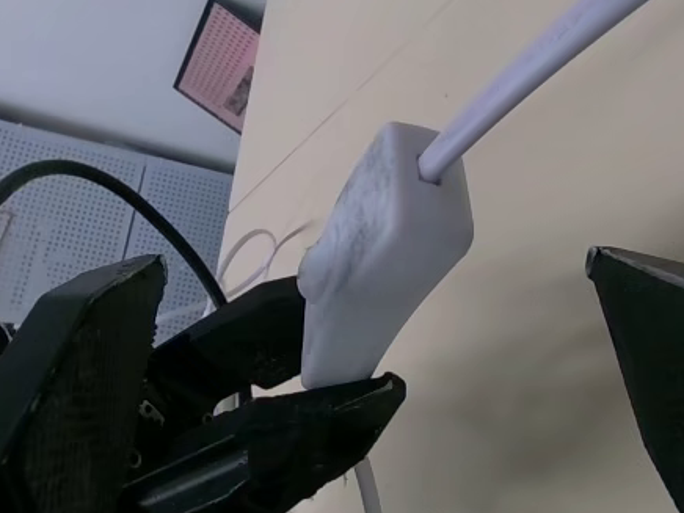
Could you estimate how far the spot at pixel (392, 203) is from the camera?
92 mm
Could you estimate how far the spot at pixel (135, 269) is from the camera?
94 mm
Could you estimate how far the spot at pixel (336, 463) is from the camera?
126 mm
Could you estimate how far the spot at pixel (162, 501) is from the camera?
125 mm
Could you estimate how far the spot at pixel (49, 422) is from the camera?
62 mm
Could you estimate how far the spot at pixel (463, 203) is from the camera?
96 mm
